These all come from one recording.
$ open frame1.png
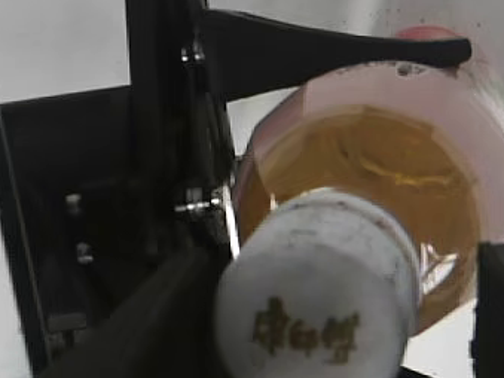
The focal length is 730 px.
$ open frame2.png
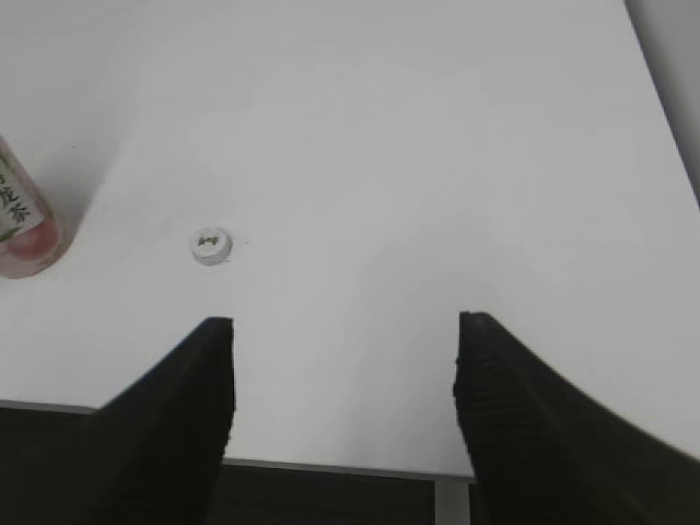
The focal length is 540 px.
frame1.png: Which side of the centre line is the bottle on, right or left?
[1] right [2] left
[1]
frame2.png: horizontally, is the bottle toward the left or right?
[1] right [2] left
[2]
